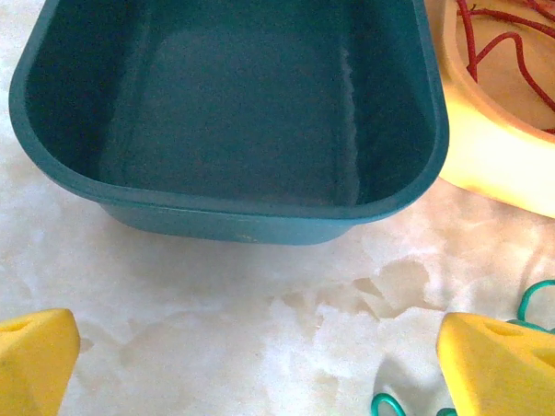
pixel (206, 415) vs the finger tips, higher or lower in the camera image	Lower.
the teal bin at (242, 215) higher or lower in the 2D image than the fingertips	Higher.
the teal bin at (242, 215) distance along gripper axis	3.3 cm.
